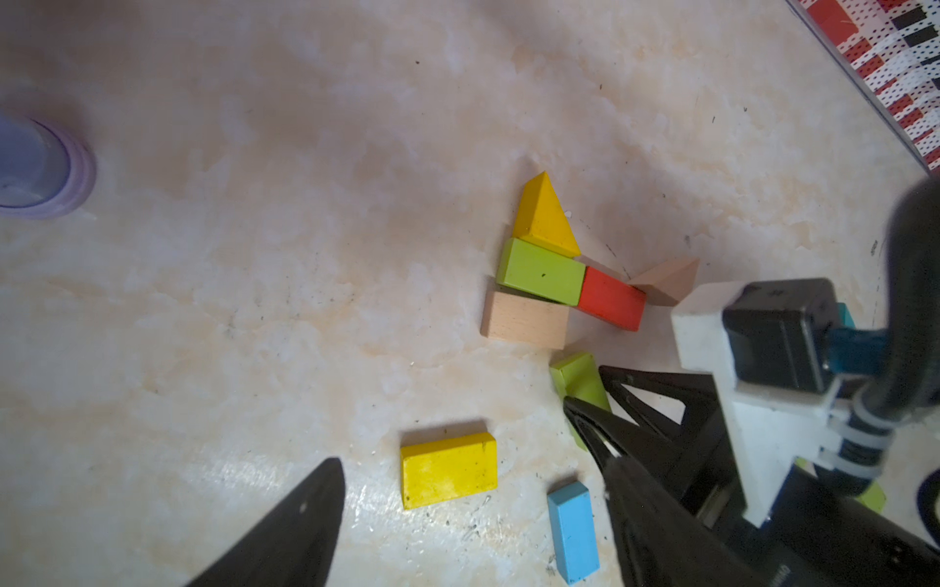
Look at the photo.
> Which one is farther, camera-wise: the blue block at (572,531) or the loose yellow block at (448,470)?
blue block
